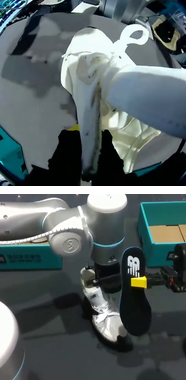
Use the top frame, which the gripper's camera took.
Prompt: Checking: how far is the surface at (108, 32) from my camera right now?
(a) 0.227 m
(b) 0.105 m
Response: (a) 0.227 m

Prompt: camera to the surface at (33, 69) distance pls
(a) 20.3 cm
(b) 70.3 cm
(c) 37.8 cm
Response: (a) 20.3 cm

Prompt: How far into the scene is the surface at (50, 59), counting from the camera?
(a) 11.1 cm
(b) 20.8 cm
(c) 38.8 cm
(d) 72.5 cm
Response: (b) 20.8 cm

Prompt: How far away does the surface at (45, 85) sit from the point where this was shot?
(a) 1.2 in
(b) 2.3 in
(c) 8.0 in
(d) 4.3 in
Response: (c) 8.0 in

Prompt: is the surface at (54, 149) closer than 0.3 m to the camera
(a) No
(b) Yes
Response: (b) Yes

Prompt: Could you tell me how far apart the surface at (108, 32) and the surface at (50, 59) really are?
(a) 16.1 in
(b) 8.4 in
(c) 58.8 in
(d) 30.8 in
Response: (b) 8.4 in

